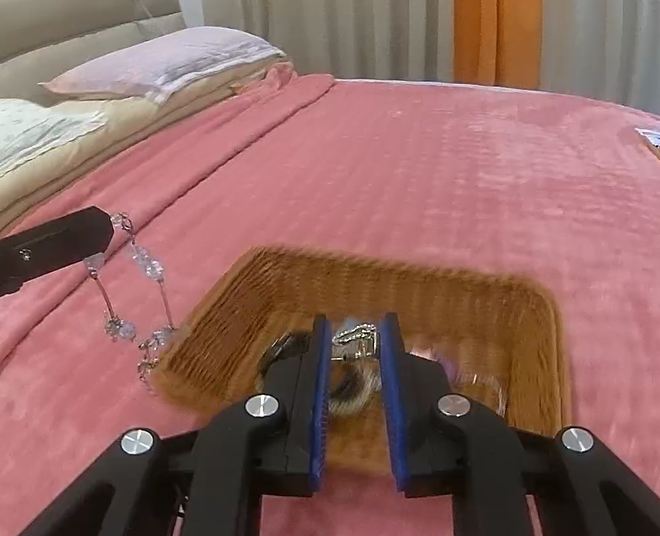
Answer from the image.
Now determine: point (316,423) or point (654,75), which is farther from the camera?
Point (654,75) is the more distant one.
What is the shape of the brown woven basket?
The basket is roughly rectangular with rounded corners.
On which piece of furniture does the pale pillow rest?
On the bed
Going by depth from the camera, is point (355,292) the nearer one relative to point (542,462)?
no
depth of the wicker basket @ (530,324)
Somewhere near 30.9 centimeters.
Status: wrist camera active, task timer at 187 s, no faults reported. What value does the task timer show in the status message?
187 s
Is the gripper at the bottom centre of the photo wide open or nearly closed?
Nearly closed
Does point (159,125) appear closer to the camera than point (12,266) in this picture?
no
